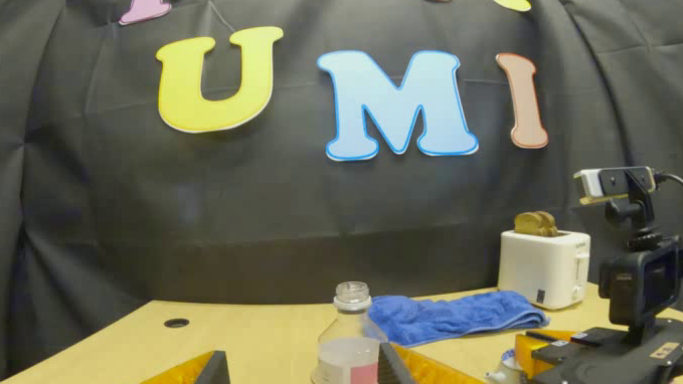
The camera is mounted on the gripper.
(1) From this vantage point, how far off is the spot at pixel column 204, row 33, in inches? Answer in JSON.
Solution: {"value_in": 29.0}
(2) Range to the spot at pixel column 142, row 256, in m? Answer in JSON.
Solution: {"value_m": 0.710}
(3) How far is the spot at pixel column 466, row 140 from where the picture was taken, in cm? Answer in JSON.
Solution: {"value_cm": 77.2}
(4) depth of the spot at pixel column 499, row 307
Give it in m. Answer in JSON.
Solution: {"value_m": 0.565}
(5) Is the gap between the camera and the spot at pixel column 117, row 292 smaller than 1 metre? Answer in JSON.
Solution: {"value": true}
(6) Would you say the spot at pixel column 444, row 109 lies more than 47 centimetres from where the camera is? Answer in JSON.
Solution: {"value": true}
